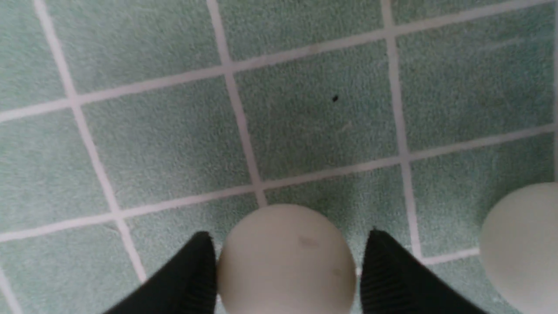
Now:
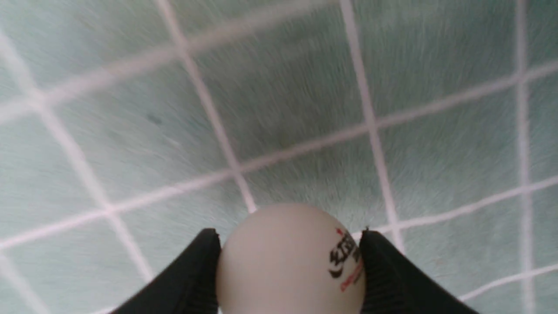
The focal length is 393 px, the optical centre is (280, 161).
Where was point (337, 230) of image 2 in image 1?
moved
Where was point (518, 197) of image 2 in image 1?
out of view
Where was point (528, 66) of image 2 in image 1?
out of view
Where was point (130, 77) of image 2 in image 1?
[331, 52]
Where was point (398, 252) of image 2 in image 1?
on the gripper
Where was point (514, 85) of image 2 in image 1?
out of view
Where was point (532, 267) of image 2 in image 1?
out of view
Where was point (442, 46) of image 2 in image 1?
out of view
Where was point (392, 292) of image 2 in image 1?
on the gripper
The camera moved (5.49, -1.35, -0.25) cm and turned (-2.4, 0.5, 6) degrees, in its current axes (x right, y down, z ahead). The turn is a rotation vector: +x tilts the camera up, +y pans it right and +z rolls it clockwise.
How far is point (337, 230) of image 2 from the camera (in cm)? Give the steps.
In image 1: it moved, so can't triangulate
Depth: about 9.5 cm
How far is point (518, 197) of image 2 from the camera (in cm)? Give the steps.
In image 1: out of view, so can't triangulate
Depth: about 14.1 cm
